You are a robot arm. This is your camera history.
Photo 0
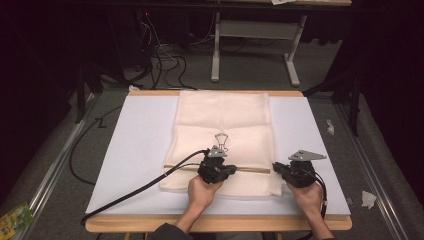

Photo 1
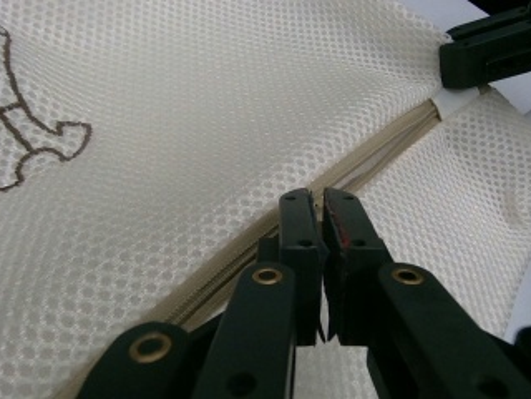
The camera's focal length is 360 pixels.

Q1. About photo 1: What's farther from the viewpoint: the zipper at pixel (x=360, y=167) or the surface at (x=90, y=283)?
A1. zipper at pixel (x=360, y=167)

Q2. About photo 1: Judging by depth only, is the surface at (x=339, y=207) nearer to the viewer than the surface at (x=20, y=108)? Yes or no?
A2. yes

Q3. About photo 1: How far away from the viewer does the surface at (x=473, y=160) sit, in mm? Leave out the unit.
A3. 182

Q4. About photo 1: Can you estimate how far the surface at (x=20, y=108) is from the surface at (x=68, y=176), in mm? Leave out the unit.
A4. 35

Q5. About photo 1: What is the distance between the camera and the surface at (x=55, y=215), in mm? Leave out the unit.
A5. 128

